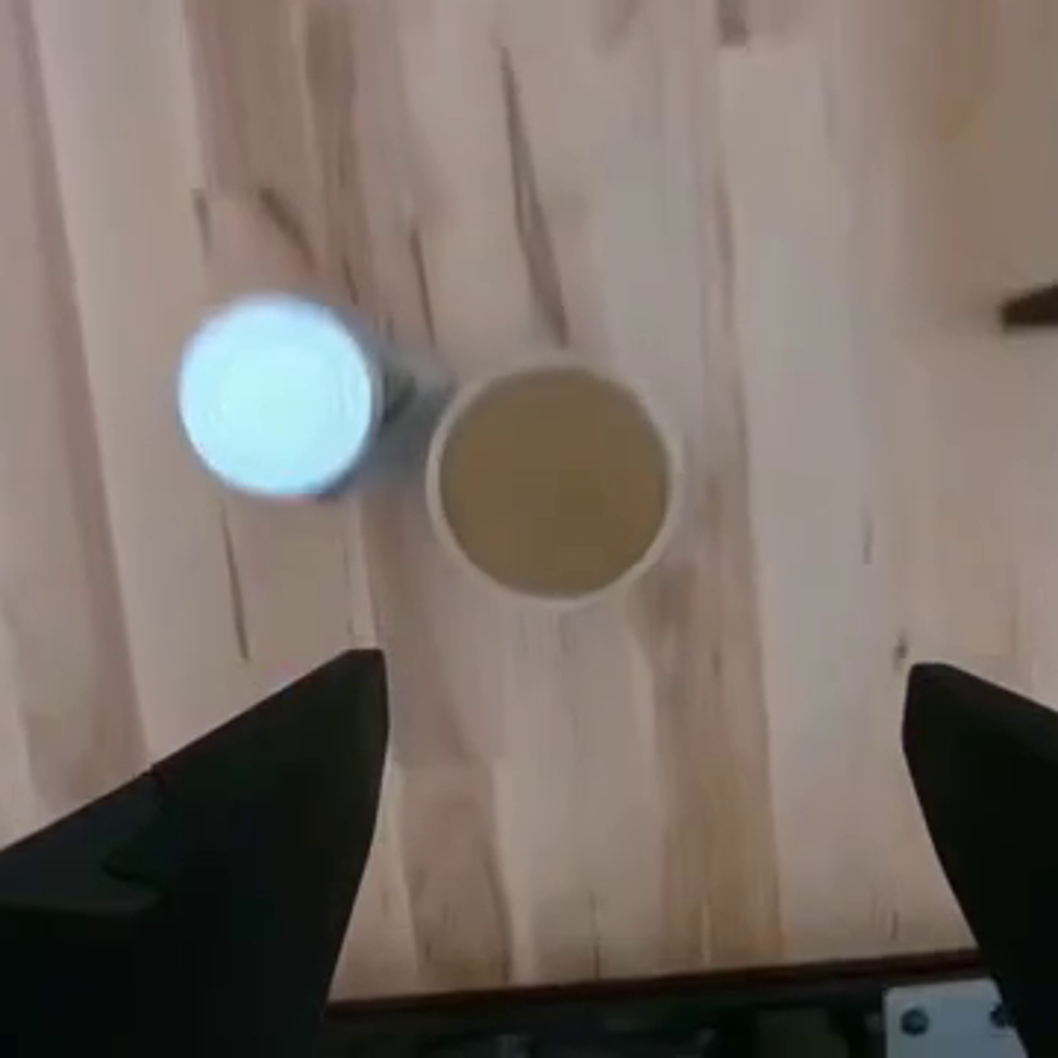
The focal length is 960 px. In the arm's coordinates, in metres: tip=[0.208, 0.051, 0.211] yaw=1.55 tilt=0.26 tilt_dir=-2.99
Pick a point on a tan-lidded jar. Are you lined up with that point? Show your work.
Tan-lidded jar: at (551, 477)
Going straight down, the gripper lands at: (632, 567)
Offset right in the picture ≈ -0.018 m
Offset up in the picture ≈ 0.020 m
Picture right, in the arm's axes = (cos(yaw), sin(yaw)) = (cos(1.55), sin(1.55)) = (0.021, 1.000)
Picture up, in the arm's axes = (-sin(yaw), cos(yaw)) = (-1.000, 0.021)
Move = offset right × picture right + offset up × picture up = -0.018 × (0.021, 1.000) + 0.020 × (-1.000, 0.021) = (-0.020, -0.018) m
Target = tip + move = (0.208, 0.051) + (-0.020, -0.018) = (0.188, 0.033) m
Distance to move = √((-0.020)² + (-0.018)²) = 0.027 m
Lined up (within 0.02 m)? 0.027 ≥ 0.02, so no
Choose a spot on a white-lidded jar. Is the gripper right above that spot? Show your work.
White-lidded jar: at (280, 398)
Going straight down, the gripper lands at: (632, 567)
Offset right in the picture ≈ -0.081 m
Offset up in the picture ≈ 0.038 m
Picture right, in the arm's axes = (cos(yaw), sin(yaw)) = (cos(1.55), sin(1.55)) = (0.021, 1.000)
Picture up, in the arm's axes = (-sin(yaw), cos(yaw)) = (-1.000, 0.021)
Move = offset right × picture right + offset up × picture up = -0.081 × (0.021, 1.000) + 0.038 × (-1.000, 0.021) = (-0.040, -0.080) m
Target = tip + move = (0.208, 0.051) + (-0.040, -0.080) = (0.168, -0.029) m
Distance to move = √((-0.040)² + (-0.080)²) = 0.089 m
Lined up (within 0.02 m)? 0.089 ≥ 0.02, so no
